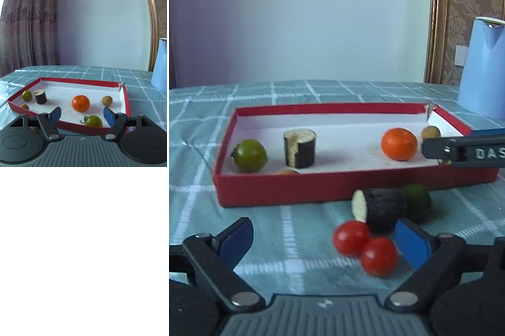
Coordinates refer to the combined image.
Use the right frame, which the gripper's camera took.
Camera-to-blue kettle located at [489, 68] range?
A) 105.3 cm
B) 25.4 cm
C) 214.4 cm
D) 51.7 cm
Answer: D
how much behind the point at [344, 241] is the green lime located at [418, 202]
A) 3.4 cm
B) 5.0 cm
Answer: A
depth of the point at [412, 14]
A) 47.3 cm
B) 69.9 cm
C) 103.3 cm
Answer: C
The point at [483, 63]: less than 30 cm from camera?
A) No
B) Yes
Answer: A
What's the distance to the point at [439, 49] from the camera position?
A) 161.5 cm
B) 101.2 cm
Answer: B
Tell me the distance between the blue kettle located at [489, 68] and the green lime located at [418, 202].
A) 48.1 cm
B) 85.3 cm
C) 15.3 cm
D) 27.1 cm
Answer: A
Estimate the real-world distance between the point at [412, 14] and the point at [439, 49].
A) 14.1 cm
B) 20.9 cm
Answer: B
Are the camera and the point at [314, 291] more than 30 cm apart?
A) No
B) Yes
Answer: A
